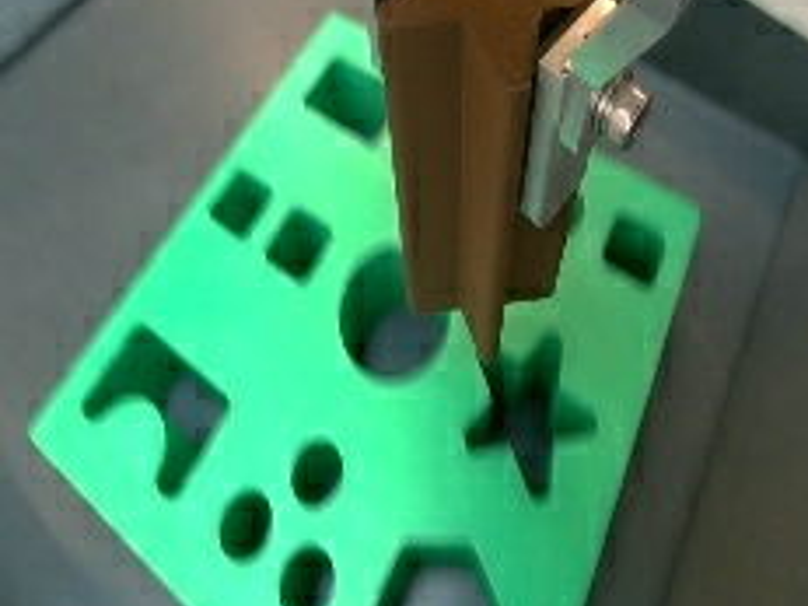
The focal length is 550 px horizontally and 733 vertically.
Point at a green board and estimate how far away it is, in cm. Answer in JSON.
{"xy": [316, 471], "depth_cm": 24.5}
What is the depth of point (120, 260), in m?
0.330
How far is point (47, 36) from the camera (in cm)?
41.5
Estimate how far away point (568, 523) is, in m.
0.214
